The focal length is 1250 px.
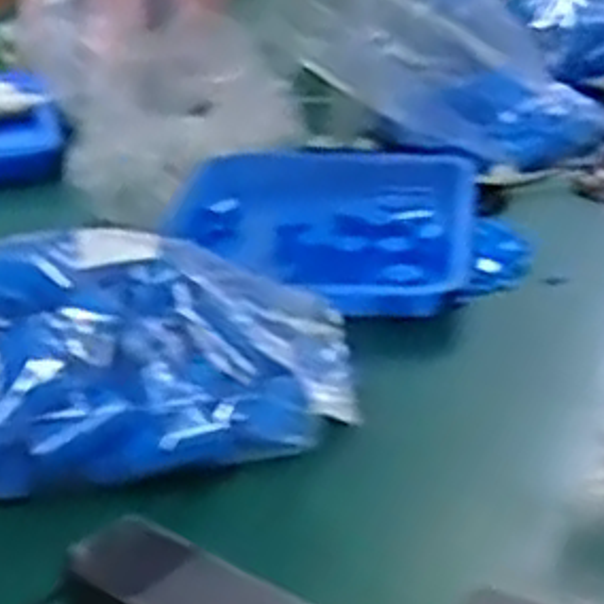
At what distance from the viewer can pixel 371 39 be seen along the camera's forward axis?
4.597ft

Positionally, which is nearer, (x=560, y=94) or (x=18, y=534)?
(x=18, y=534)

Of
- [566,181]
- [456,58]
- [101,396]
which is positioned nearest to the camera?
[101,396]

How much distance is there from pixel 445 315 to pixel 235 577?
1.389 ft

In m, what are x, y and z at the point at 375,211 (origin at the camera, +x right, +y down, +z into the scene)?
(0.068, -0.084, 1.163)

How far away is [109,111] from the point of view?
1405mm

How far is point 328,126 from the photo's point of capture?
150.0cm

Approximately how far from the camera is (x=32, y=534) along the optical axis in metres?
0.766

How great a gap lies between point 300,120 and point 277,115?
0.030 m

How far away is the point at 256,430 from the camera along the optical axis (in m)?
0.765

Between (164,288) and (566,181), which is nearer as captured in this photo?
(164,288)

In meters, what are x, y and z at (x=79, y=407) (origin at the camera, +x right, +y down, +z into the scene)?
(-0.133, 0.063, 0.744)

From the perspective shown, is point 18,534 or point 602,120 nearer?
point 18,534

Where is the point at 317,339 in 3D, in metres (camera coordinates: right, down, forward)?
(0.010, 0.024, 0.799)

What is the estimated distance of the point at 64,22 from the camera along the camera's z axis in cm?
143.3

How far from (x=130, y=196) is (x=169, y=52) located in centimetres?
28.6

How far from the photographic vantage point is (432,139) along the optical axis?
1.324m

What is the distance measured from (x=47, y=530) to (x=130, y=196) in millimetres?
549

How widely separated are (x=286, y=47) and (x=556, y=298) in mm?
475

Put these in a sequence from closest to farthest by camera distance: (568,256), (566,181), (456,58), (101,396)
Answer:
1. (101,396)
2. (568,256)
3. (566,181)
4. (456,58)

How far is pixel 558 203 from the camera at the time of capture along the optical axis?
4.072 feet

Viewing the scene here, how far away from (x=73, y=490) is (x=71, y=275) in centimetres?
13.7

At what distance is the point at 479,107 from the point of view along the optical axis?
136.8cm
